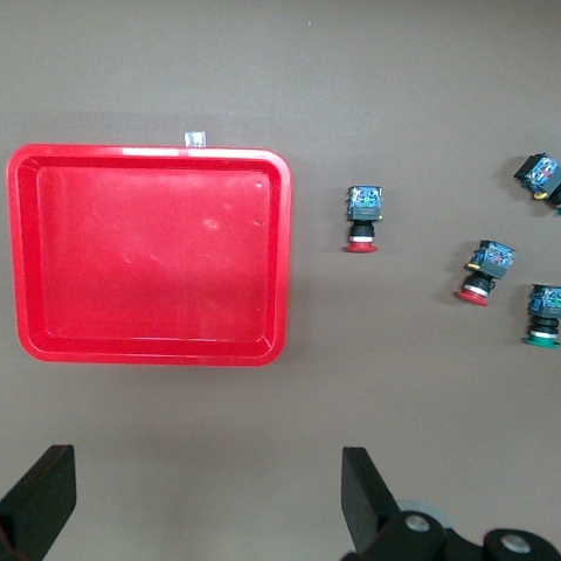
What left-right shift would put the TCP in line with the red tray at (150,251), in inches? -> 4.0 to the left
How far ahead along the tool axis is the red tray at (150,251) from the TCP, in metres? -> 0.412
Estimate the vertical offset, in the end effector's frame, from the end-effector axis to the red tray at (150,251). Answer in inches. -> 2.7 up
